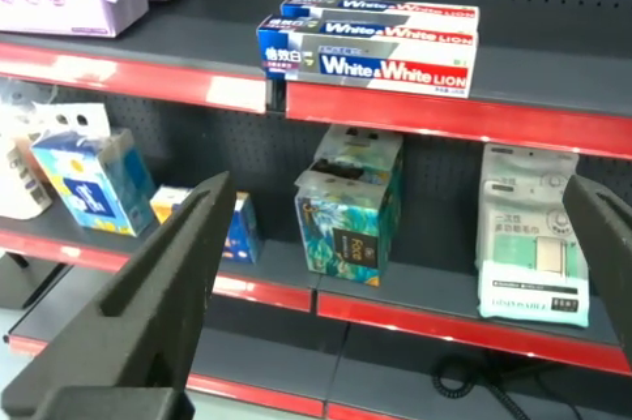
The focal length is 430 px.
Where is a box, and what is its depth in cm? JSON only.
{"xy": [93, 166], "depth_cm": 69.8}
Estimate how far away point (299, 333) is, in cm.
104.6
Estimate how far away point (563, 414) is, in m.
0.954
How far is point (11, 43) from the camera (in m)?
0.516
